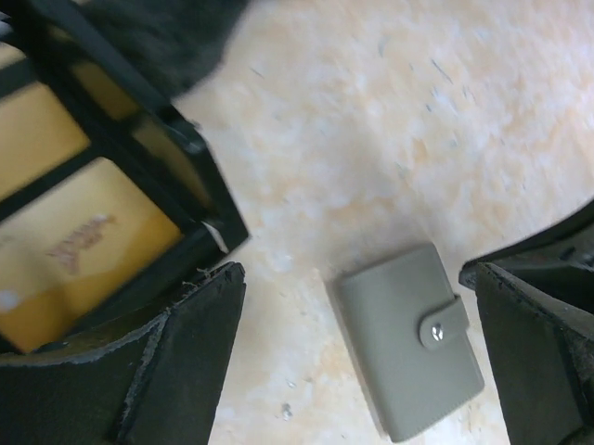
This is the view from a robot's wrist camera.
**Should someone who says the gold card seen at (x=55, y=259) appears right of the gripper in the wrist camera view be corrected?**
Yes.

**Swiping the gold card seen at (x=55, y=259) toward the gripper: left or right, from the camera's view?**
Right.

